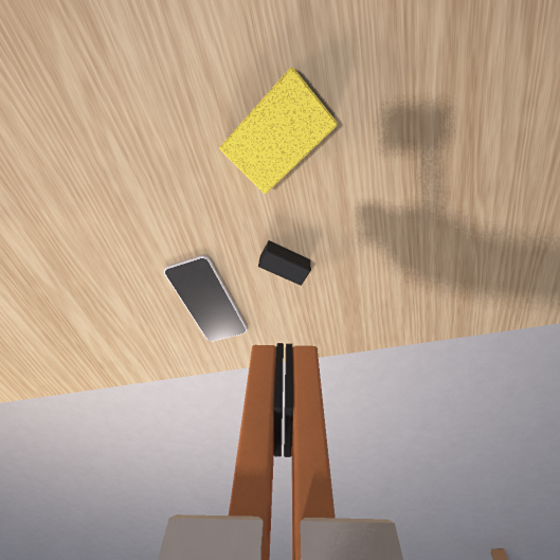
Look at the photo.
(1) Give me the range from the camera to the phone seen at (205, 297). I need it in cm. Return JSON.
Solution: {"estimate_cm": 47.3}
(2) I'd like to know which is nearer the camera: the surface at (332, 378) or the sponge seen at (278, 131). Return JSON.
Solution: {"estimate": "sponge seen at (278, 131)"}
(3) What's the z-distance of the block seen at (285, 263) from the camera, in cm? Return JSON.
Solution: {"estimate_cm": 40.9}
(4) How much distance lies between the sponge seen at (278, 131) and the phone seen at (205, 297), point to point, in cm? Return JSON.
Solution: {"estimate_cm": 25.4}
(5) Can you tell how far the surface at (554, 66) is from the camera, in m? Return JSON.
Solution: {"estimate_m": 0.311}
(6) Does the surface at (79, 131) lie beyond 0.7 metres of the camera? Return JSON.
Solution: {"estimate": false}
